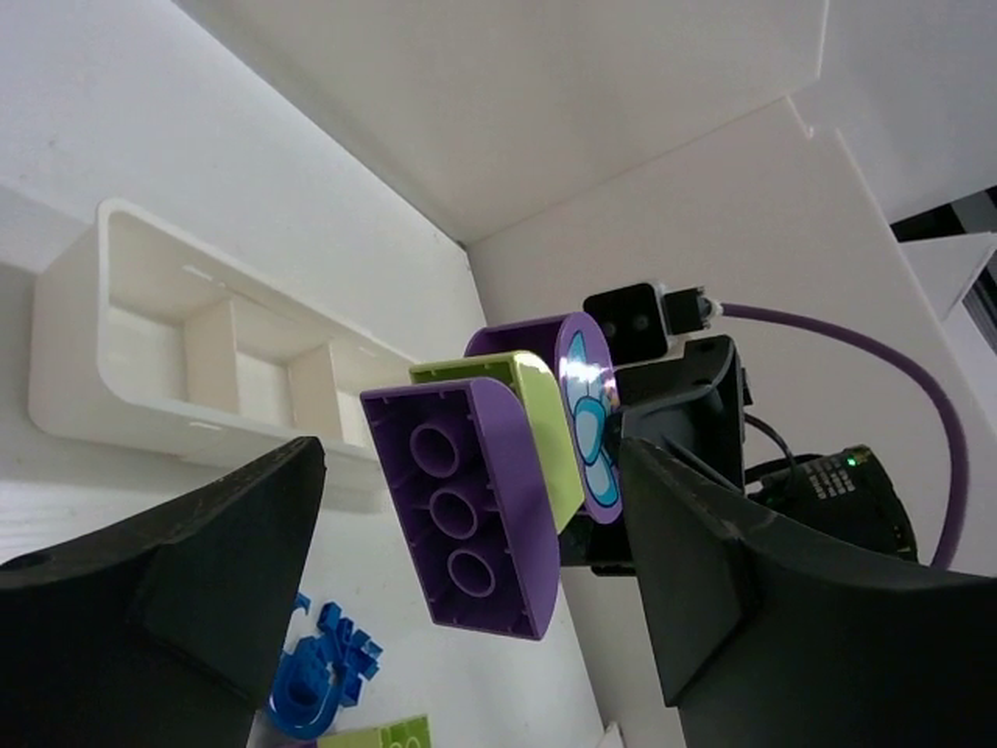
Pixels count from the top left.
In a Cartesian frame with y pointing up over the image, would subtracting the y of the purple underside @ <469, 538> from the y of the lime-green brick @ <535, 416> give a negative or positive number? Positive
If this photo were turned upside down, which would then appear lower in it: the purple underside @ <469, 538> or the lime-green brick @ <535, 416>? The lime-green brick
